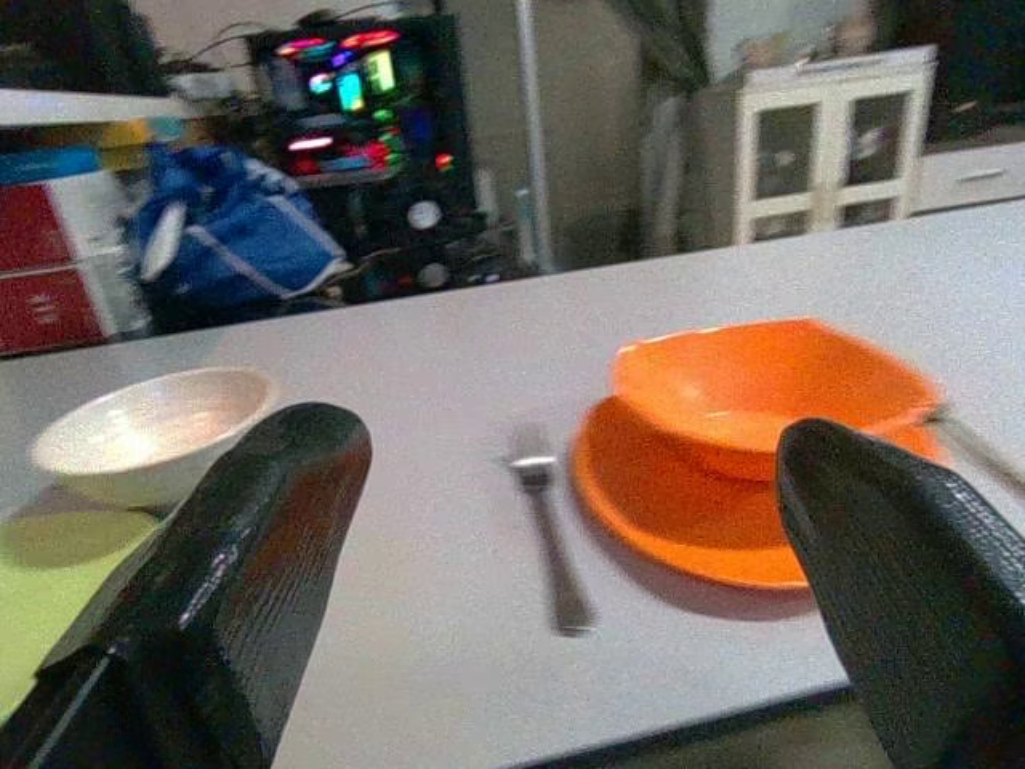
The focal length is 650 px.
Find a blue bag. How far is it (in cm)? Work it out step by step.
Pixel: (229, 231)
Opposite edges: (242, 304), (246, 155)
Size in pixels = √((246 - 242)² + (304 - 155)²) = 149 px
Real size ≈ 21.8 cm
Distance from the camera = focal length · real size / size in pixels = 650 · 21.8 / 149 = 95.1 cm
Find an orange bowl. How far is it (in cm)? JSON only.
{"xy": [716, 388], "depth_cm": 46.1}
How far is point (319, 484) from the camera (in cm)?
8.1
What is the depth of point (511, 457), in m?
0.454
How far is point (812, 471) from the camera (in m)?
0.091
